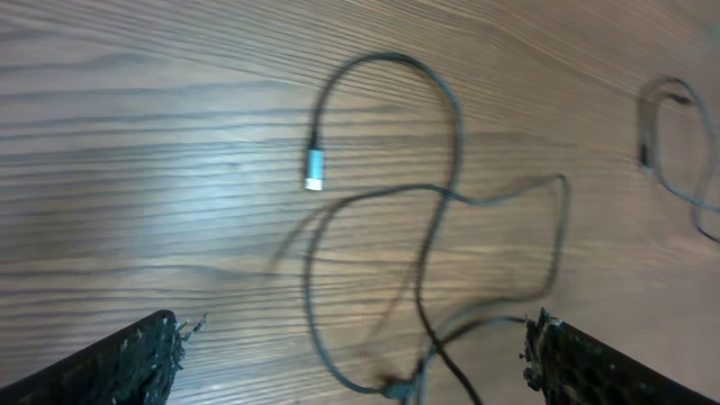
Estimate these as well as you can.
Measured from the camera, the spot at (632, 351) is 51.0 centimeters away.
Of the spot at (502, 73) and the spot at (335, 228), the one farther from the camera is the spot at (502, 73).
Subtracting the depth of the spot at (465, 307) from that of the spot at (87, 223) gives -14.5 centimeters.
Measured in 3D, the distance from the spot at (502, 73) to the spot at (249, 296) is 31.9 centimeters.
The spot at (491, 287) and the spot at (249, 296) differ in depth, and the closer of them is the spot at (249, 296).
